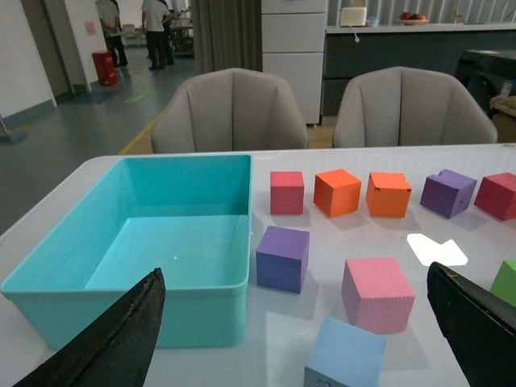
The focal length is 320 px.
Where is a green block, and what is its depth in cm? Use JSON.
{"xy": [504, 285], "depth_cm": 38.3}
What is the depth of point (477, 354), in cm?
8.0
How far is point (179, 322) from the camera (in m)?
0.326
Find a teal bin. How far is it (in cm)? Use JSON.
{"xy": [172, 214], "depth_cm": 59.7}
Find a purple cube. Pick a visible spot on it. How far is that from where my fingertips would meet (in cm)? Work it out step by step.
Where the fingertips would meet: pixel (285, 266), depth ~ 10.2 cm
Purple cube: pixel (282, 251), depth ~ 40.2 cm
Ahead = object depth - fingertip depth = 40.2 - 10.2 = 30.0 cm
Right of the fingertips ~ 2.2 cm
Down from the fingertips ~ 4.6 cm
Straight-line distance = sqrt(ahead**2 + right**2 + down**2) = sqrt(30.0**2 + 2.2**2 + 4.6**2) = 30.4 cm
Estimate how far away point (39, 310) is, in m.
0.314
